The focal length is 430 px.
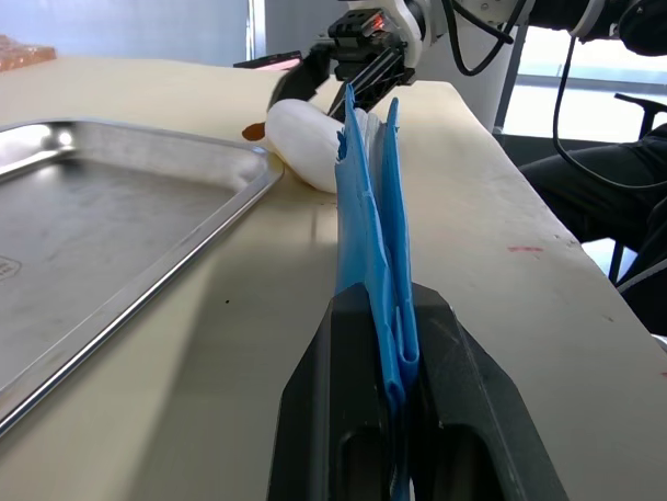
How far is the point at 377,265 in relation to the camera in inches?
2.91

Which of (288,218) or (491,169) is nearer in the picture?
(288,218)

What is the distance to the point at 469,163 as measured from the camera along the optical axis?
1.137 ft

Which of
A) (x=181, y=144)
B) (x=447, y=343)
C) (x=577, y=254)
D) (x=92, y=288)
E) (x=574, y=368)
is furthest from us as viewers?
(x=181, y=144)

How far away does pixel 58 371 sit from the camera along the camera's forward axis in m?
0.130

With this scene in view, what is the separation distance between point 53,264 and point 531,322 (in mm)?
226

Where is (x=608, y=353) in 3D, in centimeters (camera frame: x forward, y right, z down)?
(17.2, 11.1, 4.2)

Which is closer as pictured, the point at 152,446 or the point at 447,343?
the point at 447,343

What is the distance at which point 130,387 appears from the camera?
14.9 cm

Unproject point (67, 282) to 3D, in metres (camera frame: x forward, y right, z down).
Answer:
(0.200, -0.123, 0.015)

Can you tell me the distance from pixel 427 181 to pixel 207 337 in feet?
0.663

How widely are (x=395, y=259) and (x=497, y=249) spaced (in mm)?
179

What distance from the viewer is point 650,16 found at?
300 millimetres

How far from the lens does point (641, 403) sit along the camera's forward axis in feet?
0.493

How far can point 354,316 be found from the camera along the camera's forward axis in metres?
0.073

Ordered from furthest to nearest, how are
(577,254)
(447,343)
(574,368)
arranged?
(577,254) > (574,368) > (447,343)

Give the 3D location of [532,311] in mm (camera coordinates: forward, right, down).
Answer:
(192, 89, 28)

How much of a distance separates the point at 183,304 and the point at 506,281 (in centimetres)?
15.2

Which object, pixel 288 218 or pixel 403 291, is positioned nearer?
pixel 403 291

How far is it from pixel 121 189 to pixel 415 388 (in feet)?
0.911

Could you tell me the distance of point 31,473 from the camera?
0.123 meters

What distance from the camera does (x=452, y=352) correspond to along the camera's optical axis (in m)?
0.065
